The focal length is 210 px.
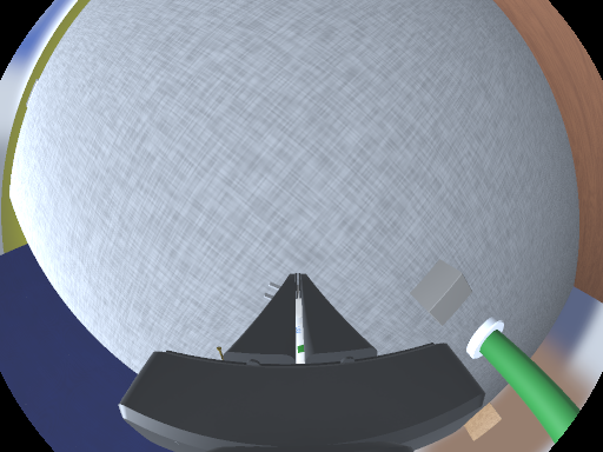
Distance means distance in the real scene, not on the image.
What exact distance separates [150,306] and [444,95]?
409 millimetres

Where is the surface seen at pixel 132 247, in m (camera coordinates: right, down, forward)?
(-0.182, 0.023, 0.172)

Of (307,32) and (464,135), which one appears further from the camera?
(464,135)

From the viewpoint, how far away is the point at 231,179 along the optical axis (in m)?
0.165

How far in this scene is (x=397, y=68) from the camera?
0.487ft

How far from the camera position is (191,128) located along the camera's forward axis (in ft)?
0.499

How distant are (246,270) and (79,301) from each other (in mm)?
326

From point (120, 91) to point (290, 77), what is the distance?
19.1 centimetres

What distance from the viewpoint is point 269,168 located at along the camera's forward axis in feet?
0.543

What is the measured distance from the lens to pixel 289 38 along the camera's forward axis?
0.450ft

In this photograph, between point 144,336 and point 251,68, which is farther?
point 144,336

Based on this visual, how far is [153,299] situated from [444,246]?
0.334 metres

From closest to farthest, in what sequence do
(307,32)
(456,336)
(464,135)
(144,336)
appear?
(307,32), (464,135), (144,336), (456,336)

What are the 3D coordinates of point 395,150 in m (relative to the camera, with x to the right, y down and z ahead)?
(0.085, -0.069, 0.167)

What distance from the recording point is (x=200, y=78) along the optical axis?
0.463ft

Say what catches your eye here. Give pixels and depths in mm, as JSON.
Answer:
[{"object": "block", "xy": [442, 291], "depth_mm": 166}]

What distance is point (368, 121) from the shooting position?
0.527ft

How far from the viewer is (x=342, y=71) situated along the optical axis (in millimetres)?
148
